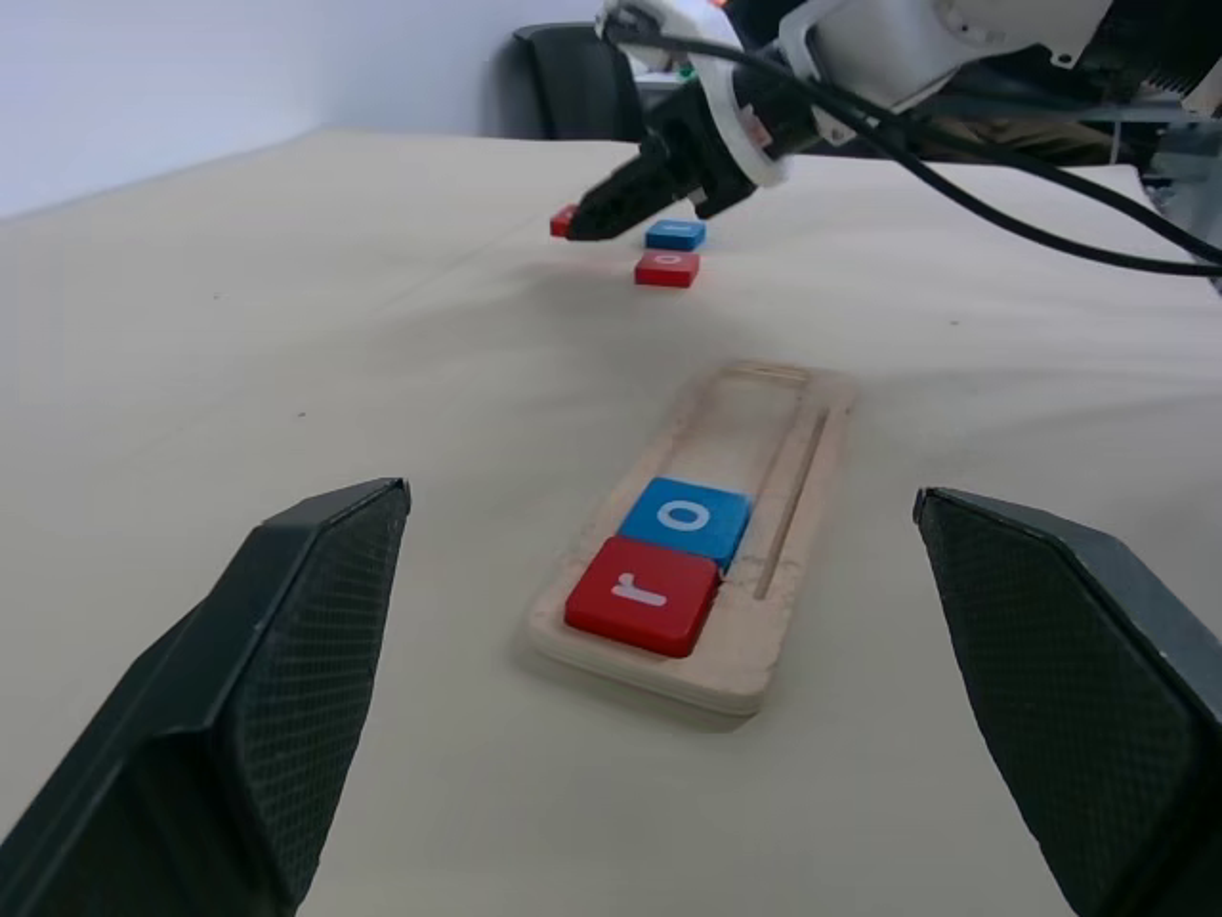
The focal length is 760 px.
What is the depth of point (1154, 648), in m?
0.061
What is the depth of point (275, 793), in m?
0.062
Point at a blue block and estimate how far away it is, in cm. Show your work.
Location: (684, 516)
Endpoints: (638, 501), (742, 534)
Apparent span = sqrt((742 - 638)^2 + (534 - 501)^2) = 109 px
Actual span ≈ 2.9 cm
Depth = focal length * actual span / apparent span = 760 * 2.9 / 109 = 20.2 cm
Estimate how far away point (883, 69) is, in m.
0.271
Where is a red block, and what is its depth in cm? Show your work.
Location: (642, 597)
Endpoints: (583, 576), (707, 614)
Apparent span = sqrt((707 - 583)^2 + (614 - 576)^2) = 130 px
Actual span ≈ 3.0 cm
Depth = focal length * actual span / apparent span = 760 * 3.0 / 130 = 17.5 cm
